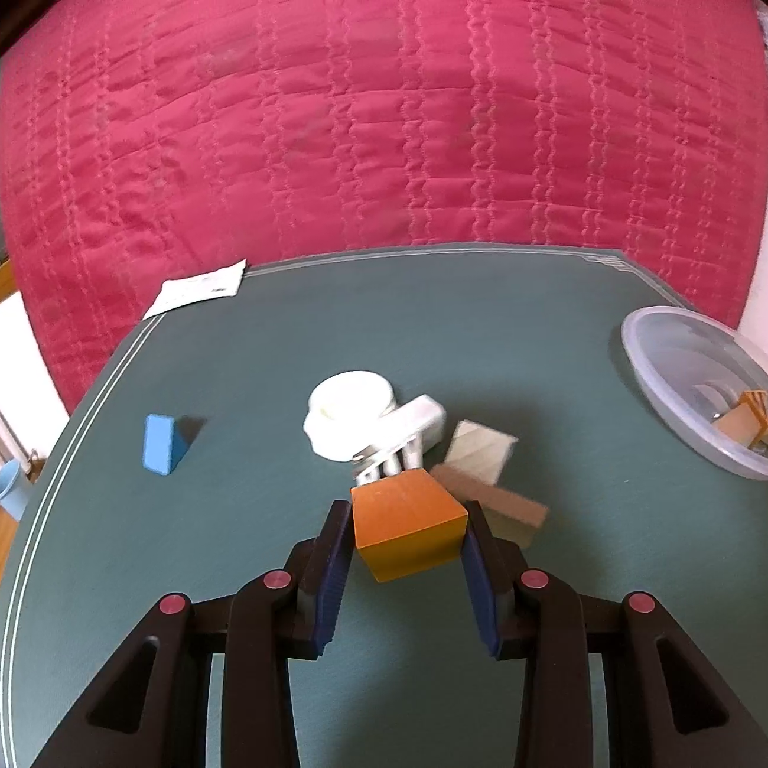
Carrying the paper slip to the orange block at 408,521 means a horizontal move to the right in the frame.
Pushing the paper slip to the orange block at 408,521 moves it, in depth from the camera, closer
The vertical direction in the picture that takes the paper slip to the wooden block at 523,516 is down.
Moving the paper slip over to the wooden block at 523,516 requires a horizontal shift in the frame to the right.
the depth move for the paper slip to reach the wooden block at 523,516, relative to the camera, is closer
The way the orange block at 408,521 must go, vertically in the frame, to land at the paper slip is up.
